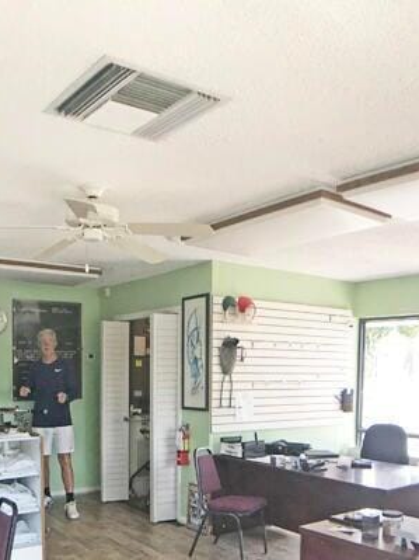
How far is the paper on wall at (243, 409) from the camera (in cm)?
568.9
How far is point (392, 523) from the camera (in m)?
2.924
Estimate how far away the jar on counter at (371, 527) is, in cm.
293.6
